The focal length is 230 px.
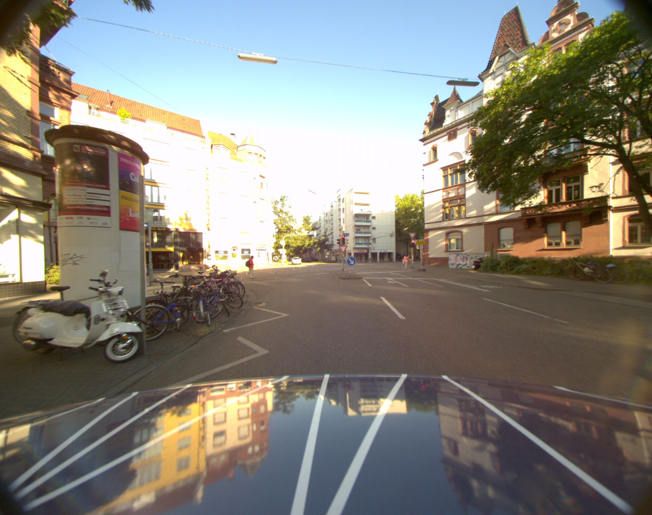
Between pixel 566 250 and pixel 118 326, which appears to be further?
pixel 566 250

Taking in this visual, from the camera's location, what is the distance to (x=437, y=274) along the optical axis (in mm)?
19031

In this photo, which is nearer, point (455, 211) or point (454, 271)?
point (454, 271)

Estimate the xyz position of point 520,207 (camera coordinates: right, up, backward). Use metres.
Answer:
(18.80, 5.11, -22.32)

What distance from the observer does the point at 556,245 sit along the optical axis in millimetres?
24419

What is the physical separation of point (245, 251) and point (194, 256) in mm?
7195

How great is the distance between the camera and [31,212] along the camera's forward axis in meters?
8.37

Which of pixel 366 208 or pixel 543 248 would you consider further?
pixel 366 208

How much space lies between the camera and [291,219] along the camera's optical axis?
6961 cm

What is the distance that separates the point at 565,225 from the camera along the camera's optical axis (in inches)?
786

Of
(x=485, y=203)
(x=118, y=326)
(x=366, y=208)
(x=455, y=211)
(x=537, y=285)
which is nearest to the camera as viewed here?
(x=118, y=326)

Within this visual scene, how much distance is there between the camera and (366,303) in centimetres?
788

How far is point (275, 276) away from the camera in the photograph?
18072mm

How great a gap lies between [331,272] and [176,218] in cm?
2173

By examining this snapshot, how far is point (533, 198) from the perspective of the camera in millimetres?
18288

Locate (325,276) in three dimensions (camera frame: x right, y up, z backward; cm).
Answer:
(-10, -126, -1729)

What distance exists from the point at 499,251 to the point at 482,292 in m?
17.6

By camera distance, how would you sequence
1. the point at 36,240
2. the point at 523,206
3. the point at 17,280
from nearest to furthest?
the point at 17,280, the point at 36,240, the point at 523,206

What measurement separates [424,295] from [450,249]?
27.7 meters

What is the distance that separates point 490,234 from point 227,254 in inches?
1429

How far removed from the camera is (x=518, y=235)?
73.8ft

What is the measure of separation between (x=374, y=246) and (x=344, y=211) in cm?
1328

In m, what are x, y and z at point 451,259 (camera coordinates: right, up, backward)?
(12.83, 0.03, -23.56)
